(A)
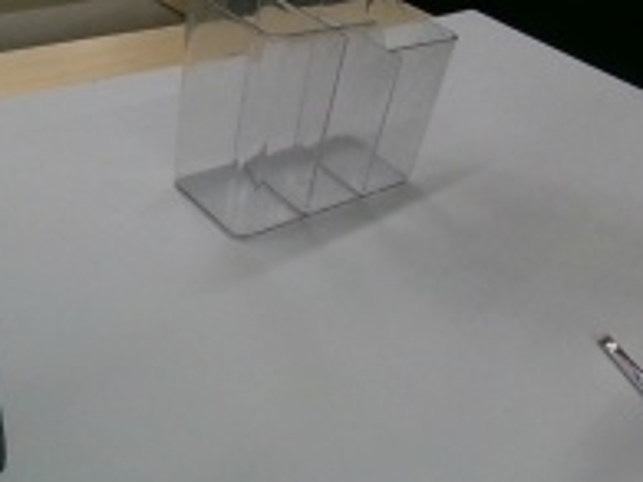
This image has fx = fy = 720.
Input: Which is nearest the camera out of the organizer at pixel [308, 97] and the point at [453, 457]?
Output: the point at [453, 457]
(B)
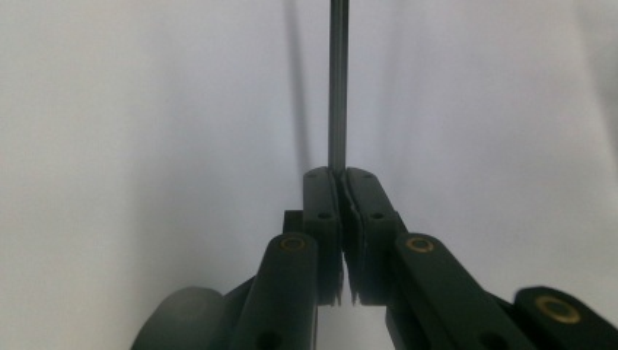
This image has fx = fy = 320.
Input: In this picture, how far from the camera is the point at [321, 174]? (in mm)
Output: 107 mm
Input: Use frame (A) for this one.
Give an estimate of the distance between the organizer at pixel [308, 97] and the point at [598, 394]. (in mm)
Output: 175 mm
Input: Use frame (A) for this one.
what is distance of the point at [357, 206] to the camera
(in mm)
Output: 383 mm
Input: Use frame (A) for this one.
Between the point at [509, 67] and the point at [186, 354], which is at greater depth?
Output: the point at [509, 67]
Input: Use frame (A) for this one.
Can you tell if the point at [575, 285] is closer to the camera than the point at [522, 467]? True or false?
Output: false
